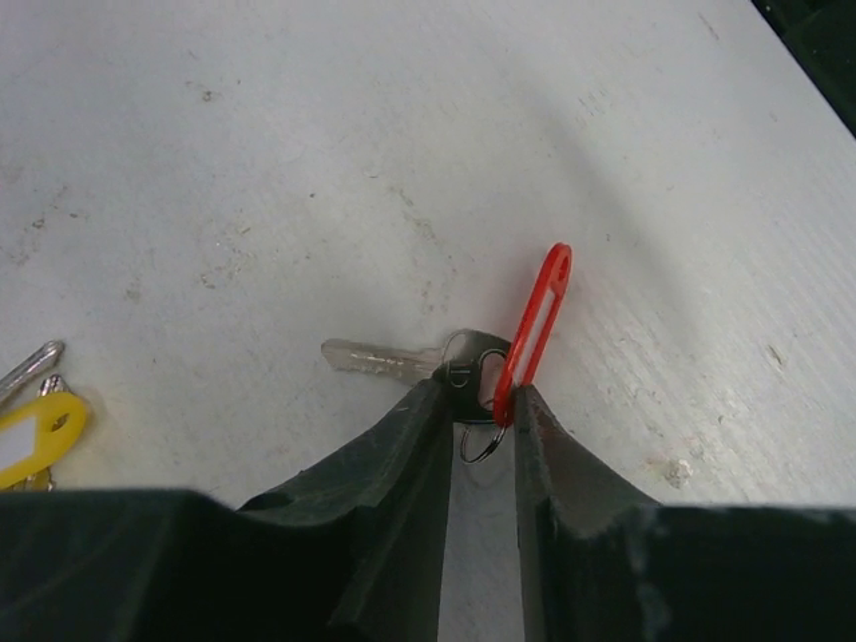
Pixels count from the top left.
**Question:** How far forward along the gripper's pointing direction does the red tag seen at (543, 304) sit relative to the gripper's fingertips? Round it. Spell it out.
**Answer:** Two centimetres.

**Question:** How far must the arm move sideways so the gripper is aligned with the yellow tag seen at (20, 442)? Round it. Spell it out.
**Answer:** Left twelve centimetres.

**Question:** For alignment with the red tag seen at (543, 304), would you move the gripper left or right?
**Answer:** Right.

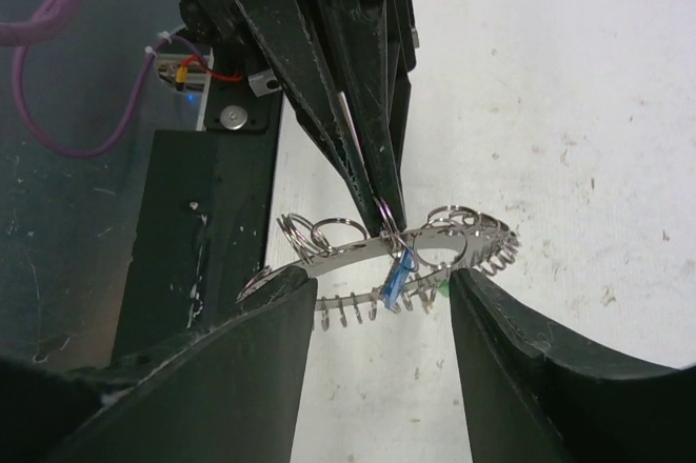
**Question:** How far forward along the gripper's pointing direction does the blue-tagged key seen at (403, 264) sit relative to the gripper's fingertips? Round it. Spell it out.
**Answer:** Two centimetres.

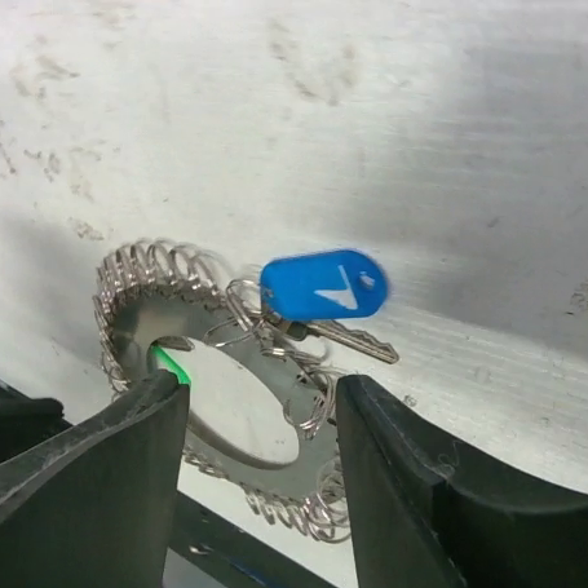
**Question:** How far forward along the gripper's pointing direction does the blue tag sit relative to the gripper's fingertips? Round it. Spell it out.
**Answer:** Four centimetres.

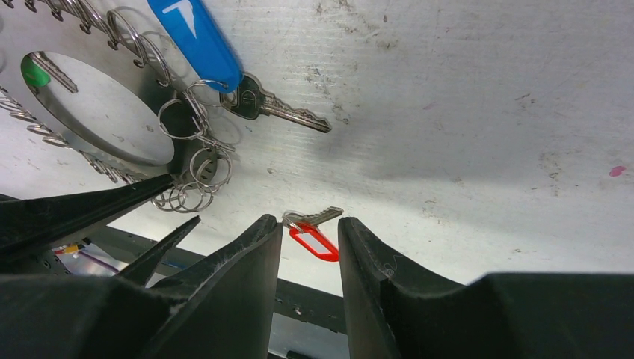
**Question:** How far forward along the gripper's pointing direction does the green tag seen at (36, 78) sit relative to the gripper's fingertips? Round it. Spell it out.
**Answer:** Eight centimetres.

